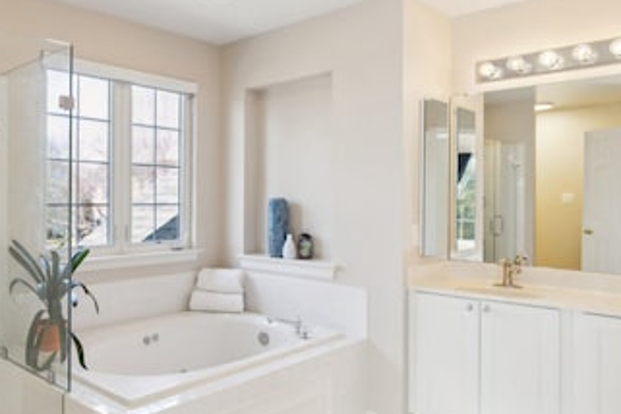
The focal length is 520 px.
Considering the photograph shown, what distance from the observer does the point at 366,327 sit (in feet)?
10.6

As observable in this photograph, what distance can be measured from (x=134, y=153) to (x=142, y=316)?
1.10m

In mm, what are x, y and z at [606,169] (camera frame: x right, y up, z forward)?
(1508, 209, 3108)

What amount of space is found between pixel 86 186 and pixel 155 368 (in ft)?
4.02

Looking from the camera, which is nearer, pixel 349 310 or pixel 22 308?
pixel 22 308

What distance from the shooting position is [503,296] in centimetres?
290

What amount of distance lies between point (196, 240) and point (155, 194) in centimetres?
46

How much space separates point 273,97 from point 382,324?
5.92 feet

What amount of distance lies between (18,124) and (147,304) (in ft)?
5.01

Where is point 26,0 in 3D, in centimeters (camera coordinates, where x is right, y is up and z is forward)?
(-162, 118, 264)

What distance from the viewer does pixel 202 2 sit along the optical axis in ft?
9.78

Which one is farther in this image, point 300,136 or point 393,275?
point 300,136

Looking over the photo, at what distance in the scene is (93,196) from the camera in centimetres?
314

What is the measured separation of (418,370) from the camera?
3.12 metres

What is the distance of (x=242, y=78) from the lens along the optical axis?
12.4ft

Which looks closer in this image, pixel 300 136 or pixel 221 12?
pixel 221 12

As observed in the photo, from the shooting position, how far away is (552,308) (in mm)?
2761

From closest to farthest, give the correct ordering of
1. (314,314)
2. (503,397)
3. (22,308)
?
1. (22,308)
2. (503,397)
3. (314,314)

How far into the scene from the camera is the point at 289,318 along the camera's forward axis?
3535 millimetres

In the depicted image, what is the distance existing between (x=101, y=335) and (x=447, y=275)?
2.16 m

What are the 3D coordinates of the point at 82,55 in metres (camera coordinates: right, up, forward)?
(-1.42, 0.94, 2.95)

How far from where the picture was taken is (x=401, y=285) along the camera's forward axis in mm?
3102

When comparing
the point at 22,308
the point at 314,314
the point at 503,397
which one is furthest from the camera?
the point at 314,314
